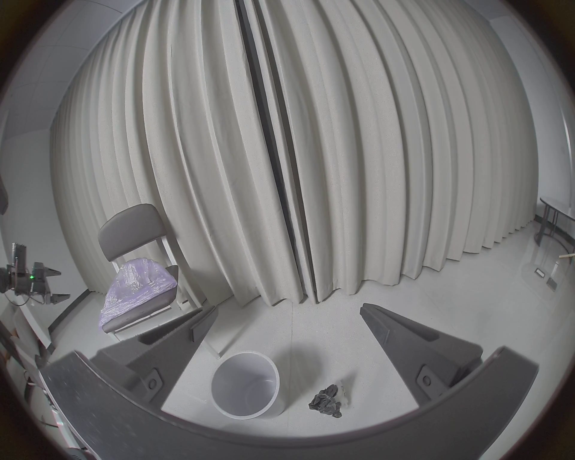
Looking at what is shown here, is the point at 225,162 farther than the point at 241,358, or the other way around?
the point at 225,162

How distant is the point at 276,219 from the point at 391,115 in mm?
703

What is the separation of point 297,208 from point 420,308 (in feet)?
2.735

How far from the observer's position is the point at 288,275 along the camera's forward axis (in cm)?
82.4

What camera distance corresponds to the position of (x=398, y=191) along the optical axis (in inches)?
24.07

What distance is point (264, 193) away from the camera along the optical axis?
0.687m

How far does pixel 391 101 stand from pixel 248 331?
1336 mm

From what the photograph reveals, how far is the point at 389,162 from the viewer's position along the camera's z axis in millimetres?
588

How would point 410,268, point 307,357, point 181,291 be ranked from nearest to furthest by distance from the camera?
point 307,357 < point 410,268 < point 181,291

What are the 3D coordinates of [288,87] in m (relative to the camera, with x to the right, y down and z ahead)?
(0.005, -0.576, 0.490)

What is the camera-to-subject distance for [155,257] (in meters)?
0.843

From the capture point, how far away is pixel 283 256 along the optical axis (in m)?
0.789

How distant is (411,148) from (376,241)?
0.498 metres

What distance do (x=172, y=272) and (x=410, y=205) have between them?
1.225 metres

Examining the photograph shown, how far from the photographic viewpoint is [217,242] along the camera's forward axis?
0.779 m

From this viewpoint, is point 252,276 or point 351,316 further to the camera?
point 252,276

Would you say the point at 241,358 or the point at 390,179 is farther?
the point at 390,179

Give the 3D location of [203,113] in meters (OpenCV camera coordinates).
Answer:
(-0.425, -0.591, 0.610)

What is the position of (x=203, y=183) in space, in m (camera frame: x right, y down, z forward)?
(-0.411, -0.231, 0.691)

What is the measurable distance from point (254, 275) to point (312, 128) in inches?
31.94

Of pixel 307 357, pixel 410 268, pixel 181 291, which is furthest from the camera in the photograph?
pixel 181 291

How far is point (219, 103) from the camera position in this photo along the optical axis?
0.540 meters

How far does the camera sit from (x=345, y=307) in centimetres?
78.6
